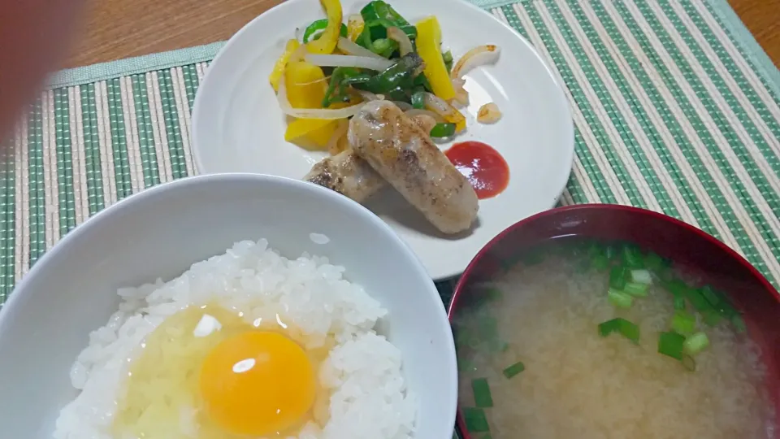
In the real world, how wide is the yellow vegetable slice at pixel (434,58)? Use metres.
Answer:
The breadth of the yellow vegetable slice at pixel (434,58) is about 0.010 m.
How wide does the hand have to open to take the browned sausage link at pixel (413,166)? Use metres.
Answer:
The real width of the browned sausage link at pixel (413,166) is roughly 0.026 m.
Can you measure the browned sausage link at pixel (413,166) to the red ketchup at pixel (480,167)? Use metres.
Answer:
The 3D distance between the browned sausage link at pixel (413,166) and the red ketchup at pixel (480,167) comes to 0.044 m.
